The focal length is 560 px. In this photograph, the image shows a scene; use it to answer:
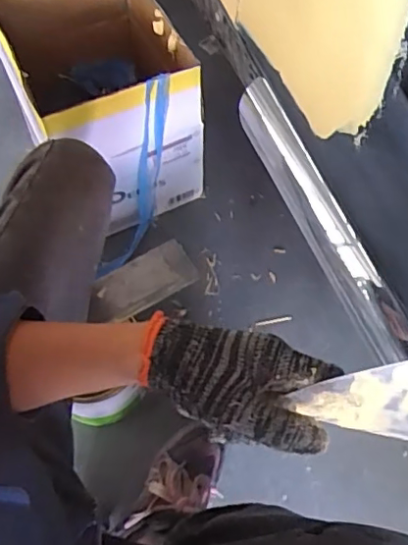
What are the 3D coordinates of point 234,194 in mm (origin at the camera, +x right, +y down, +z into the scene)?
(65, -165, 1168)

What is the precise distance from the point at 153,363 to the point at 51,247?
0.924 ft

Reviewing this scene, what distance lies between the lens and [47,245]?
629 mm

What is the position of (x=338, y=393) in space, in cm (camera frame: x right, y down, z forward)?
(8.8, 7.7, 38.0)

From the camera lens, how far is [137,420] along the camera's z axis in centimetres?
101.2

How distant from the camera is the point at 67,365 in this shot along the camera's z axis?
438 millimetres

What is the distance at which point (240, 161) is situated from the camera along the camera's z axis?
1.344 meters

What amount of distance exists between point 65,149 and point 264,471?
59.0 cm

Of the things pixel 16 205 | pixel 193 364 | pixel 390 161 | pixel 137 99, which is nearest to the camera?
pixel 193 364

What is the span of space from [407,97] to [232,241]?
0.762m

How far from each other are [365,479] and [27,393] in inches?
25.83

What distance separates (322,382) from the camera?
0.379m

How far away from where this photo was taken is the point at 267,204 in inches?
45.56

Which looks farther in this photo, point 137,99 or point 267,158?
point 137,99

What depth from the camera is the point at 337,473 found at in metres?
0.933

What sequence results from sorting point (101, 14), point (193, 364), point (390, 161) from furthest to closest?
1. point (101, 14)
2. point (390, 161)
3. point (193, 364)

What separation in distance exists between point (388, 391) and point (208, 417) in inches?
4.55

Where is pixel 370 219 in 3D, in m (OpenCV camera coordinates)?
(0.147, -0.048, 0.493)

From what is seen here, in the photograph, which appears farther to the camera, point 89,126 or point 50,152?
point 89,126

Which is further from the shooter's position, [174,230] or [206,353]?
[174,230]

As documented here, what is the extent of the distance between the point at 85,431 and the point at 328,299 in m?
0.478

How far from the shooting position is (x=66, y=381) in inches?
17.54

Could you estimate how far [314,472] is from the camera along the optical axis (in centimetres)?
93.4
